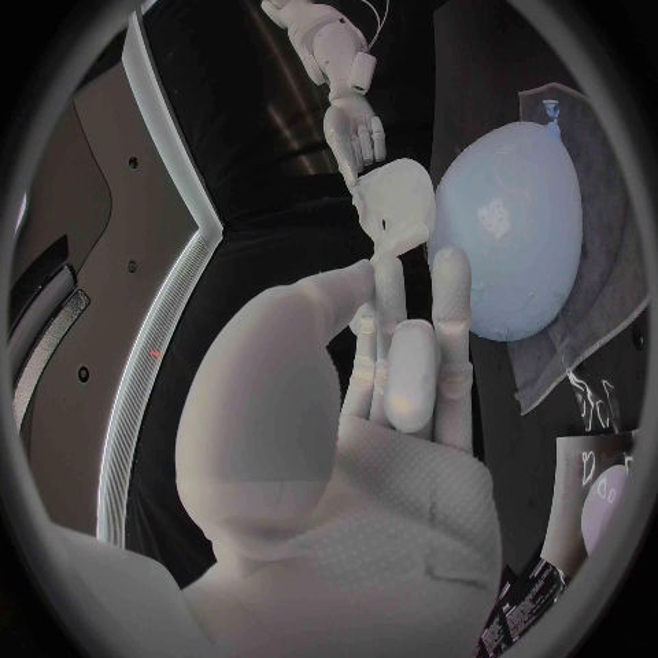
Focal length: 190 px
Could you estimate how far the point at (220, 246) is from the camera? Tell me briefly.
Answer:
Around 51.4 inches.
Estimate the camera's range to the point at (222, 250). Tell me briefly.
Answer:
Somewhere near 49.7 inches.
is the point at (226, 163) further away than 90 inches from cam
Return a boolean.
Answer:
False
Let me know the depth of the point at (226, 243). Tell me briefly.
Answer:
Estimated at 50.8 inches.
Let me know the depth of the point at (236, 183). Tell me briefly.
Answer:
About 42.9 inches.
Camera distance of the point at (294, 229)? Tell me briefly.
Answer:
I'd estimate 44.2 inches.
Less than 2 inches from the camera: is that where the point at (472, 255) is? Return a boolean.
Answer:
False
